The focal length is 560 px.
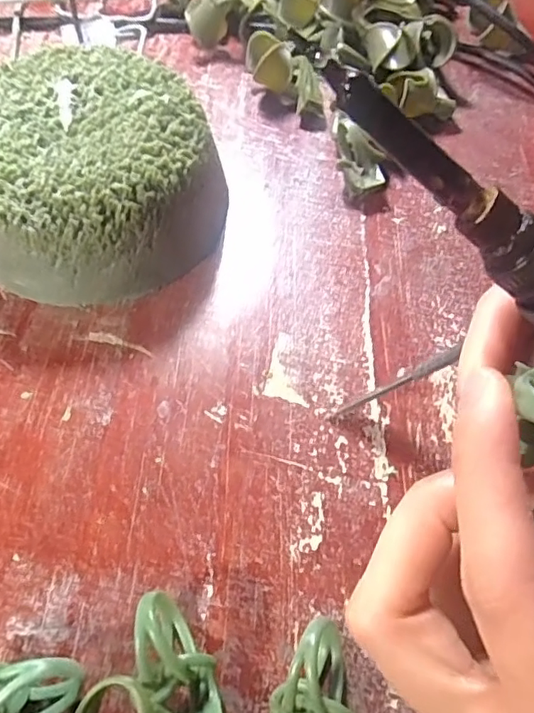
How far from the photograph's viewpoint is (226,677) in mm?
172

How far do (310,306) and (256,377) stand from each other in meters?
0.041

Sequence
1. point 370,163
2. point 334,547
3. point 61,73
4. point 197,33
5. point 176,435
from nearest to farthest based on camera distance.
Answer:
1. point 334,547
2. point 176,435
3. point 61,73
4. point 370,163
5. point 197,33

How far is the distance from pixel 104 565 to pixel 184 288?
114mm

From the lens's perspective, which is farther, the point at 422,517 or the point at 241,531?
the point at 241,531

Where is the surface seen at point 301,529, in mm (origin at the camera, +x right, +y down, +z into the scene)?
(13, 61, 193)

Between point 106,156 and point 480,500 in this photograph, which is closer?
point 480,500

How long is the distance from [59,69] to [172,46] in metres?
0.103

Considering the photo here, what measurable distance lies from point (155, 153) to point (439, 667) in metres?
0.193

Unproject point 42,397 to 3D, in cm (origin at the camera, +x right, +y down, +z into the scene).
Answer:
(-8.5, 1.6, 21.9)

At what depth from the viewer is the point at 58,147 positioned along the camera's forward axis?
0.720 ft

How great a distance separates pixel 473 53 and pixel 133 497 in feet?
0.956

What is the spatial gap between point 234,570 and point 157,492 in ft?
0.129

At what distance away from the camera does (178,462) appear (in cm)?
20.6

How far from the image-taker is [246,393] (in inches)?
8.60

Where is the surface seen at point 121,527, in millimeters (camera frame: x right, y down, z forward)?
(-50, 60, 195)

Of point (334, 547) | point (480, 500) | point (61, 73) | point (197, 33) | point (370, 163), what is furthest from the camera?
point (197, 33)

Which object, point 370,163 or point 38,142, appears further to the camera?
point 370,163

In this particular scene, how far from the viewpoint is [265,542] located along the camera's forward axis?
192 mm

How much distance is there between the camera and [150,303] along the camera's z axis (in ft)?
0.783

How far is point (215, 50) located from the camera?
0.314 meters

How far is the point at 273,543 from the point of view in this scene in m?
0.191

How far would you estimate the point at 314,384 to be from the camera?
0.722ft
